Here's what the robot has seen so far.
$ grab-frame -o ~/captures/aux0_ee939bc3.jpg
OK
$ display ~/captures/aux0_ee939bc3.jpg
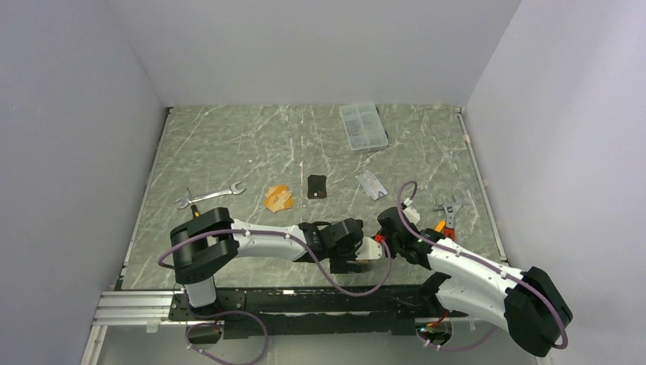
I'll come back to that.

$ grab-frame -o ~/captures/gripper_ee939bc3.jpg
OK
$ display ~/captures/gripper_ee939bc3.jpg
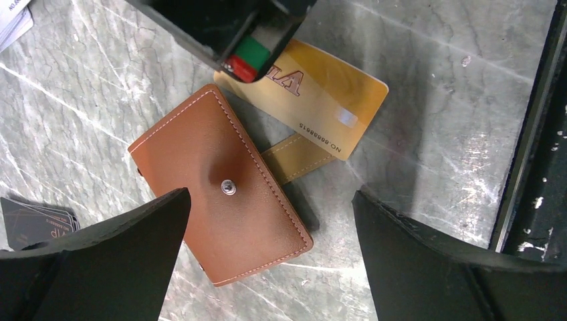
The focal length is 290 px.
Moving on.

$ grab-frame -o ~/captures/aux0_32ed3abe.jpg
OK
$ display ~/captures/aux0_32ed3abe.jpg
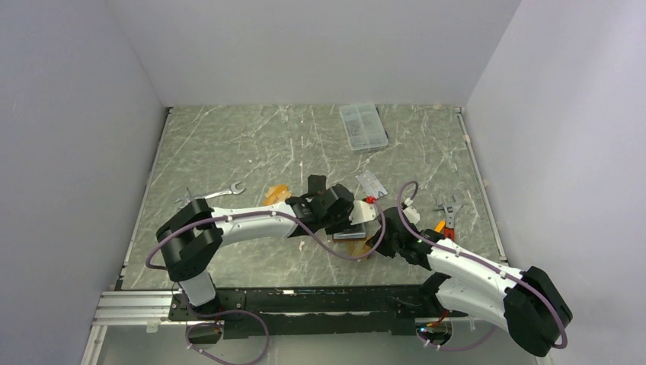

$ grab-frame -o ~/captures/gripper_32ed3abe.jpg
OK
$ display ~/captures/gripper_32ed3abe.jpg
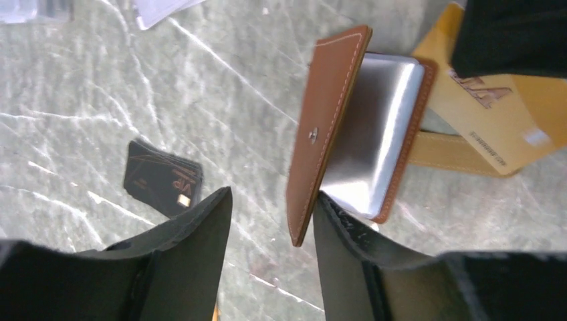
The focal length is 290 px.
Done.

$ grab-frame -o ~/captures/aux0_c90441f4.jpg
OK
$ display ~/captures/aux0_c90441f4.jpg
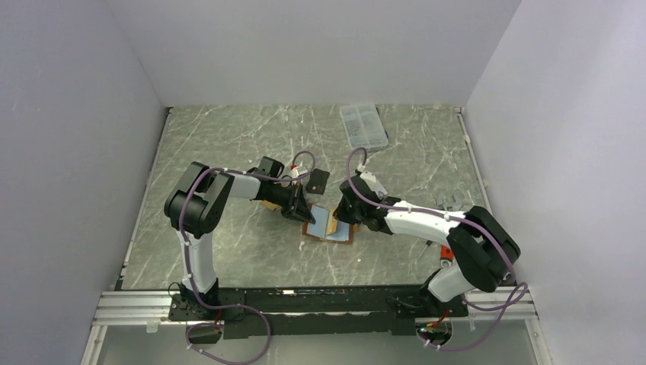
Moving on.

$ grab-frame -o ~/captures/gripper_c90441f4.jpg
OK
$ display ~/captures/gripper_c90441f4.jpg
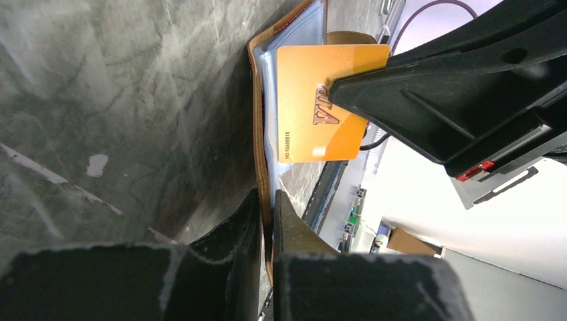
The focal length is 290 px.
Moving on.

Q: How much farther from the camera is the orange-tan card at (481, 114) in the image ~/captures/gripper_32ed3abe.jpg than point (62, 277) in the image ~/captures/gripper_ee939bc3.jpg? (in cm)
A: 9.3 centimeters
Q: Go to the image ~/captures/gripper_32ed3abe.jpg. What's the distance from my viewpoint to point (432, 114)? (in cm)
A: About 17.4 centimeters
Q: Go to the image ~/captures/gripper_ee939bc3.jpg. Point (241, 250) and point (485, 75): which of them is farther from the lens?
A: Point (241, 250)
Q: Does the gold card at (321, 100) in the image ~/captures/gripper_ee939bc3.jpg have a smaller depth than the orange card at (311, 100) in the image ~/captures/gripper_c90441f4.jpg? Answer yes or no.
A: Yes
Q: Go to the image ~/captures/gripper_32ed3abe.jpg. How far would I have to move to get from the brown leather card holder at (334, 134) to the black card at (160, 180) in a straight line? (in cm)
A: About 20.0 centimeters
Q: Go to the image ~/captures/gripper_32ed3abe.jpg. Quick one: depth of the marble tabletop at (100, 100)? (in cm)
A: About 28.7 centimeters
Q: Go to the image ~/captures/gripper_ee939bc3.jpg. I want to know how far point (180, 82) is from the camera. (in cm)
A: About 16.9 centimeters
